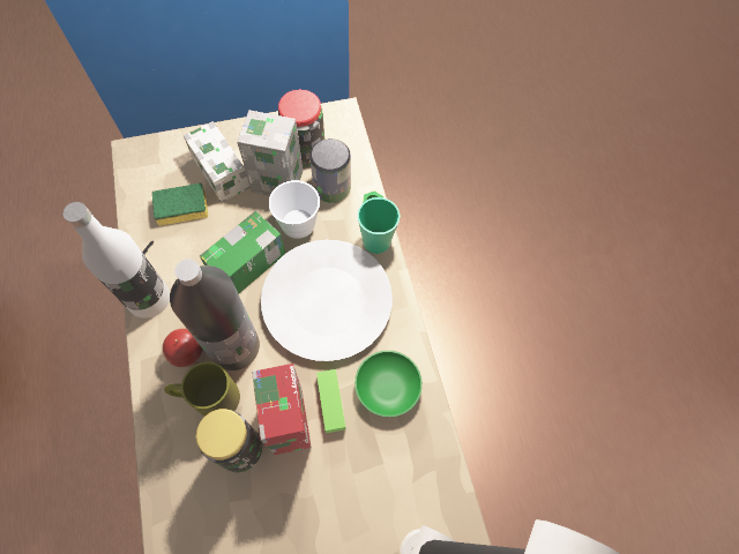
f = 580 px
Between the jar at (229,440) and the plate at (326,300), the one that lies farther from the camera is the plate.
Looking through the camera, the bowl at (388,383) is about 38.6 inches away.
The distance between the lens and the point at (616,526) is 58.1 inches.
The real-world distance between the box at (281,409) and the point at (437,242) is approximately 42.7 inches.
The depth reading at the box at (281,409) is 31.8 inches.
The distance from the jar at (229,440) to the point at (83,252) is 13.6 inches.
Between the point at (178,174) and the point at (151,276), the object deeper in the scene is the point at (178,174).
